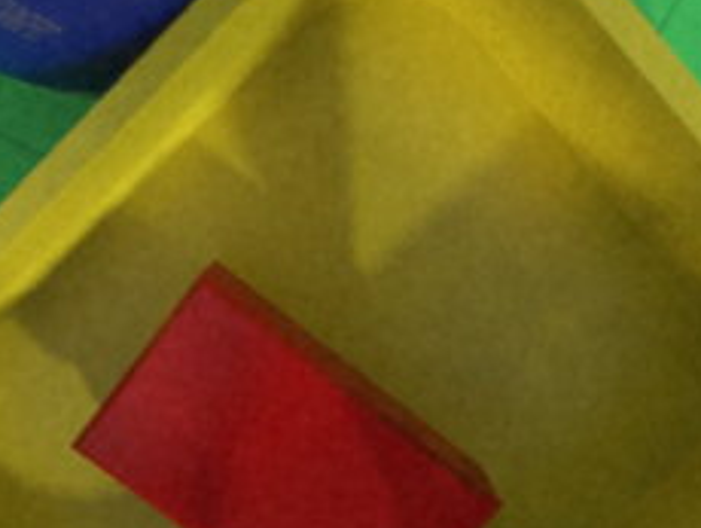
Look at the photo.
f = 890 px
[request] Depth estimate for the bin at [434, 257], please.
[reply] 6.0 inches
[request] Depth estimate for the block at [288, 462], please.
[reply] 5.2 inches
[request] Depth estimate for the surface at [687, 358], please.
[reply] 6.2 inches
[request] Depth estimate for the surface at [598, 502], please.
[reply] 6.2 inches
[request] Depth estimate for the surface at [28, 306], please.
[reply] 5.9 inches
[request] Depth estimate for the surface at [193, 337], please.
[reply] 5.1 inches
